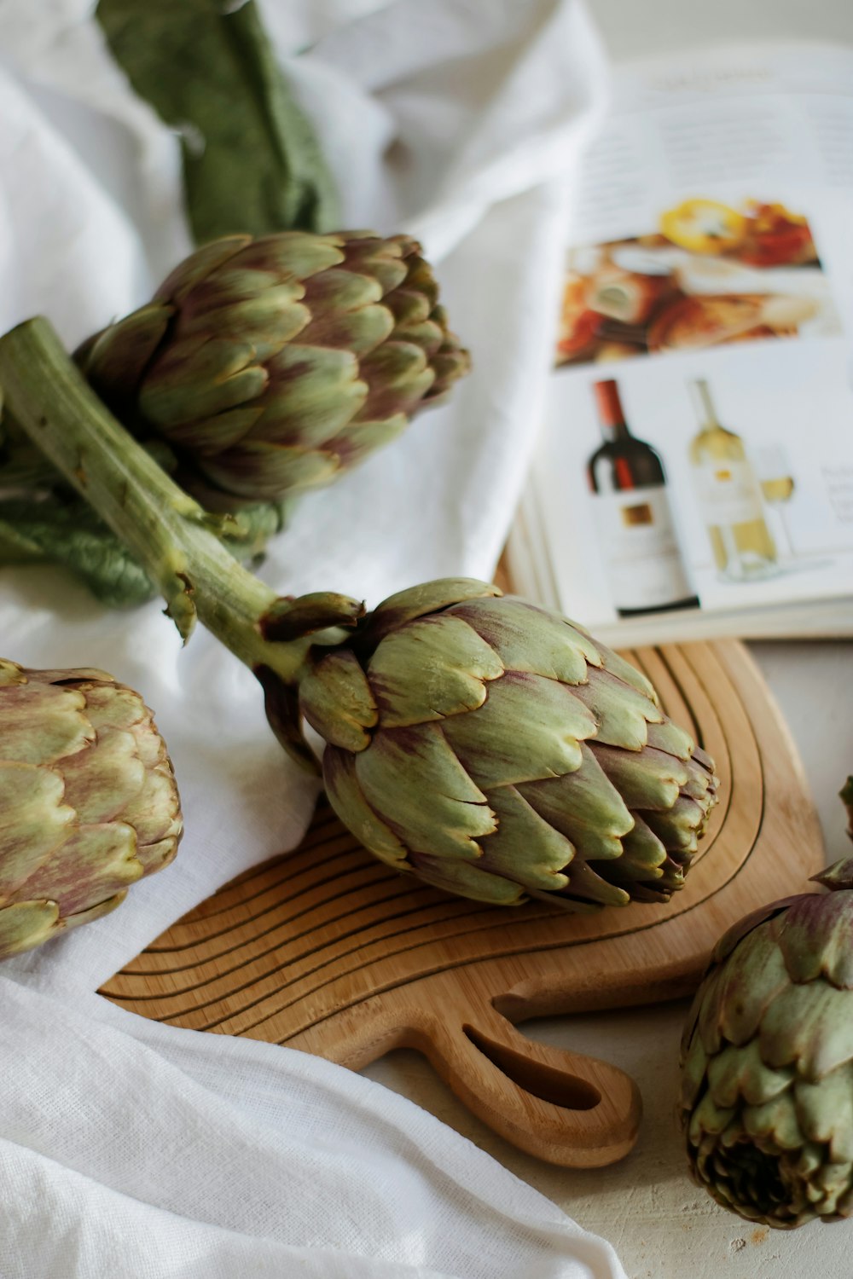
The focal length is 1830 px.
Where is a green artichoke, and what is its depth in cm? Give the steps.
Position in the image: (505, 752)
Edge pixels: (271, 633), (693, 844)
Apparent size = √((693 - 271)² + (844 - 633)²) = 472 px
Actual size ≈ 11.0 cm
Distance = focal length × actual size / apparent size = 1830 × 11.0 / 472 = 42.6 cm
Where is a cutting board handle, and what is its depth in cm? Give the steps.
Position in the image: (533, 1089)
Edge pixels: (421, 1027), (633, 1142)
Apparent size = √((633 - 421)² + (1142 - 1027)²) = 241 px
Actual size ≈ 5.9 cm
Distance = focal length × actual size / apparent size = 1830 × 5.9 / 241 = 44.8 cm
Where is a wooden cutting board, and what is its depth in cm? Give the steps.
Position in the image: (491, 963)
Edge pixels: (143, 1015), (819, 830)
Apparent size = √((819 - 143)² + (1015 - 830)²) = 701 px
Actual size ≈ 17.6 cm
Distance = focal length × actual size / apparent size = 1830 × 17.6 / 701 = 45.9 cm
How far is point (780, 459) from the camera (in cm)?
56.3
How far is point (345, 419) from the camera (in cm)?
47.5
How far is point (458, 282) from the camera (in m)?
0.582
